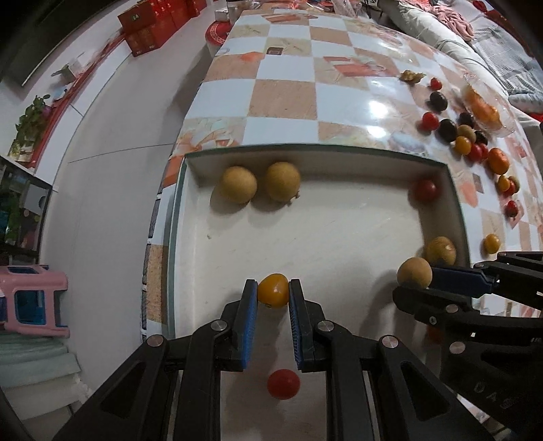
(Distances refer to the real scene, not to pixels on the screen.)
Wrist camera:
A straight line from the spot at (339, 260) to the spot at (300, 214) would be 4.4 centimeters long.
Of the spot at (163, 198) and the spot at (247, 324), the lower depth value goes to the spot at (247, 324).
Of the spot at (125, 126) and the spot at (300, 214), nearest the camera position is the spot at (300, 214).
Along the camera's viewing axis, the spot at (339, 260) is 14.3 centimeters out.
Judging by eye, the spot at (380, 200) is 15.3 centimeters from the camera.
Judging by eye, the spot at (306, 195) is 15.5 centimeters from the camera.
